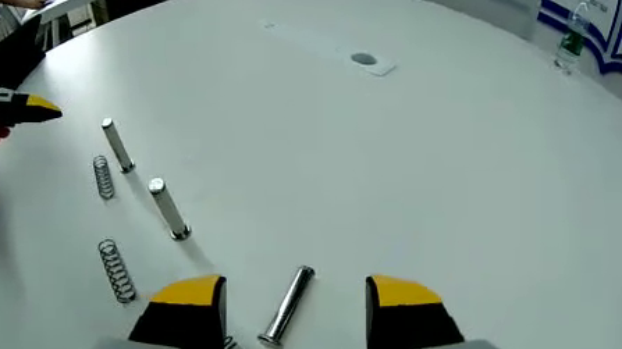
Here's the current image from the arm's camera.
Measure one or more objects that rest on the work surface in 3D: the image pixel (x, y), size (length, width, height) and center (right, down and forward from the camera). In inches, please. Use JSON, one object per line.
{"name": "silver metal pin", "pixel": [178, 228], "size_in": [0.5, 0.4, 2.3], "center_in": [-3.8, 1.2, 7.4]}

